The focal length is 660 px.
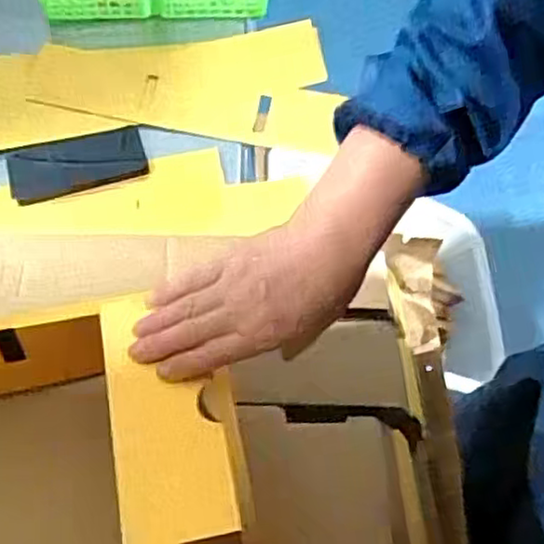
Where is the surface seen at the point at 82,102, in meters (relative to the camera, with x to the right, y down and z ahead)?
(-0.233, -0.209, 0.797)

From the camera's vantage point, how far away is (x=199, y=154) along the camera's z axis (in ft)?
2.547

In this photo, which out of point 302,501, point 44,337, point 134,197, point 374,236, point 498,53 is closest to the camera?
point 498,53

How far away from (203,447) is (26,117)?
0.503 meters

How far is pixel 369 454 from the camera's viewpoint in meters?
0.600

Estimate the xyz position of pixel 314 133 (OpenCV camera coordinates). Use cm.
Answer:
(4.9, -16.3, 78.6)

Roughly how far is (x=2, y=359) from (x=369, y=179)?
300 mm

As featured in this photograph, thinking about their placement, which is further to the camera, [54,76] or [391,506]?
[54,76]

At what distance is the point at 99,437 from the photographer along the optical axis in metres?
0.593

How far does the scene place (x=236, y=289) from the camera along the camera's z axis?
43.7 cm

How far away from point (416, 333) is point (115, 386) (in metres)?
0.328

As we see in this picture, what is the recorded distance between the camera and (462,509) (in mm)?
584

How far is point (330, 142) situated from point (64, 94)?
327 millimetres

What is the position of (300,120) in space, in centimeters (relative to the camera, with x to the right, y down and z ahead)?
(3.3, -18.0, 79.1)

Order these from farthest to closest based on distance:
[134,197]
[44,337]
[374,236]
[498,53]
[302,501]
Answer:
[134,197], [302,501], [44,337], [374,236], [498,53]

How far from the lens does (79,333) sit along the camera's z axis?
19.44 inches

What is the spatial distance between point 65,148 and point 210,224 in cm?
19.9

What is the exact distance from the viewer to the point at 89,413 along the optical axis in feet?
1.939

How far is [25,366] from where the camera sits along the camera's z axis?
0.502 meters

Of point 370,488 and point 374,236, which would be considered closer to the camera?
point 374,236

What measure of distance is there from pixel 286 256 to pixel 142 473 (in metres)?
0.177

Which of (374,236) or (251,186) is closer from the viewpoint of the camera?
(374,236)

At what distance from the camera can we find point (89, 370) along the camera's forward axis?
1.721ft
